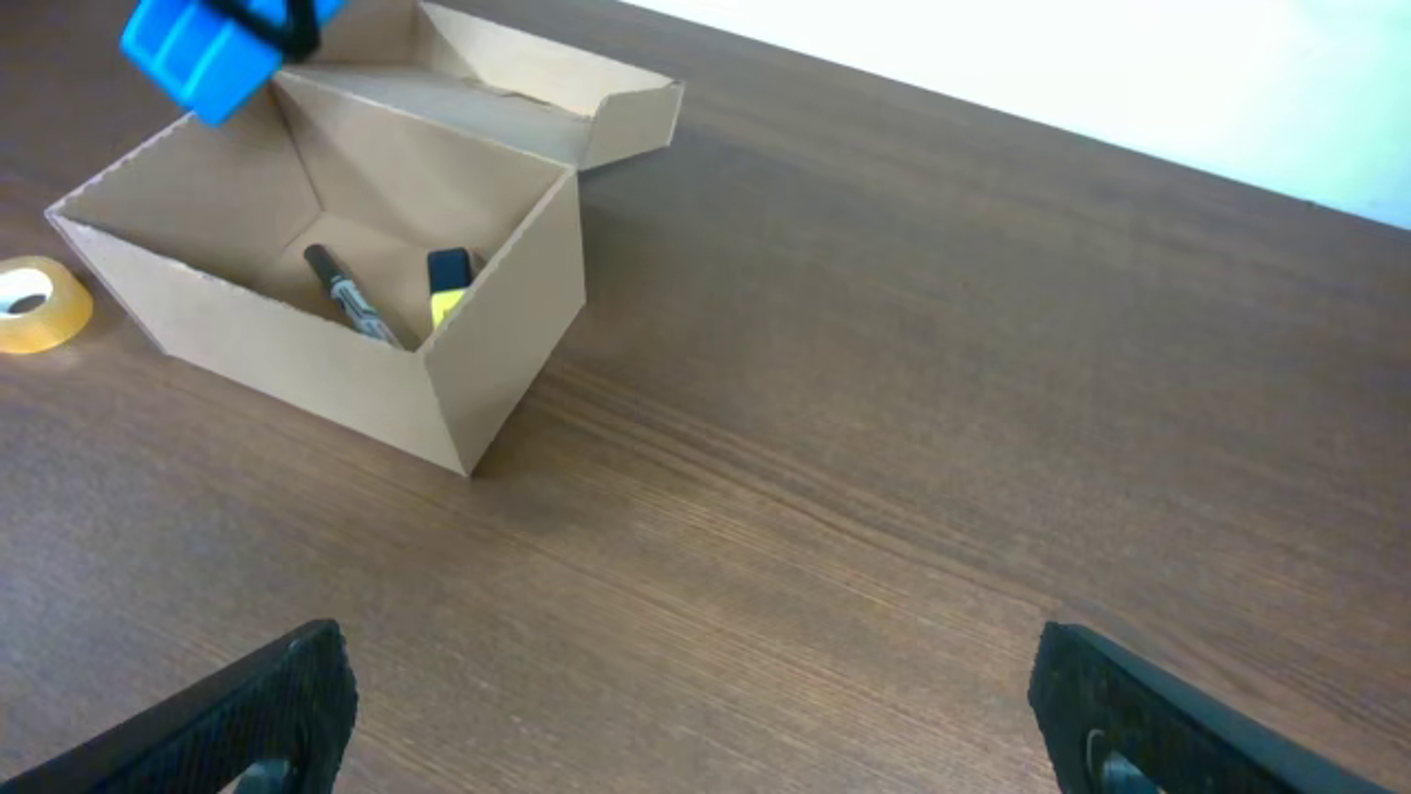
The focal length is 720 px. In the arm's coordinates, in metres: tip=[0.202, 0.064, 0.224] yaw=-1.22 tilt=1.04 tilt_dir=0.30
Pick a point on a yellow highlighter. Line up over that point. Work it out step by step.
Yellow highlighter: pixel (448, 263)
Going straight down, the gripper lands: below the picture
Gap right in the picture ≈ -0.134 m
Gap up in the picture ≈ 0.280 m
Picture right, in the arm's axes = (cos(yaw), sin(yaw)) = (cos(-1.22), sin(-1.22)) = (0.344, -0.939)
Picture up, in the arm's axes = (-sin(yaw), cos(yaw)) = (0.939, 0.344)
Move = gap right · picture right + gap up · picture up = -0.134 · (0.344, -0.939) + 0.280 · (0.939, 0.344) = (0.217, 0.222) m
Target = tip + move = (0.202, 0.064) + (0.217, 0.222) = (0.419, 0.286) m
Distance to move = √(0.217² + 0.222²) = 0.310 m
Lined up to begin with (within 0.02 m)? 0.310 ≥ 0.02, so no
